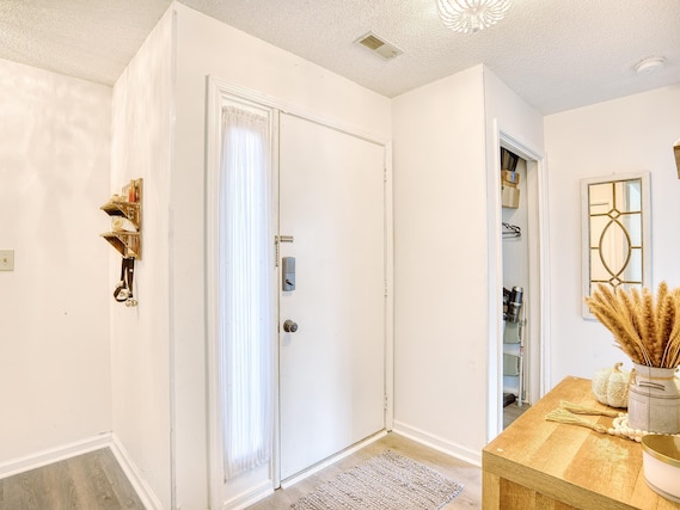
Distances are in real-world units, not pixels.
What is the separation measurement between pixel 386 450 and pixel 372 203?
172 cm

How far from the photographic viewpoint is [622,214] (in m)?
2.86

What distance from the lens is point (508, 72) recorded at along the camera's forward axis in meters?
2.45

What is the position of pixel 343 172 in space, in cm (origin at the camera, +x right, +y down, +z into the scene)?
(2, -56, 247)

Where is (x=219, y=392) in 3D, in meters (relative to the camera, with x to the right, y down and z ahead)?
(-0.60, 0.68, 1.80)

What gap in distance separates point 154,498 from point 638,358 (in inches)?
85.0

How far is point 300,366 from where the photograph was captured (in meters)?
2.21

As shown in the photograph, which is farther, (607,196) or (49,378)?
(607,196)

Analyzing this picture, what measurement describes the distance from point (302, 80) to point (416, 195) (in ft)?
3.63

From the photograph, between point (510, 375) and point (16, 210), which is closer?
point (16, 210)

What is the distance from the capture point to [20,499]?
195 cm

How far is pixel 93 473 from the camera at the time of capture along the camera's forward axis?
2203 millimetres

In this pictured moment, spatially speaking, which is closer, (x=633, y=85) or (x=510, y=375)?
(x=633, y=85)

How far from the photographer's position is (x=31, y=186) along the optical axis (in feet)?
7.58

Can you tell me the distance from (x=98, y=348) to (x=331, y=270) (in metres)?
1.74

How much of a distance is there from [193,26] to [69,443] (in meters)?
2.69

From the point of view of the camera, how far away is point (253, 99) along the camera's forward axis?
198 cm

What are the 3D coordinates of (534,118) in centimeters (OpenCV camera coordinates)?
(162, -114, 307)

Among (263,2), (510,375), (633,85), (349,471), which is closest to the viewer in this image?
(263,2)

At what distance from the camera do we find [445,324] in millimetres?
2514

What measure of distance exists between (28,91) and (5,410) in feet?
6.56

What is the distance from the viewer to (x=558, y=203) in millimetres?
3170

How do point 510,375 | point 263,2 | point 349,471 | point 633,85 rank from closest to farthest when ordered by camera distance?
point 263,2, point 349,471, point 633,85, point 510,375
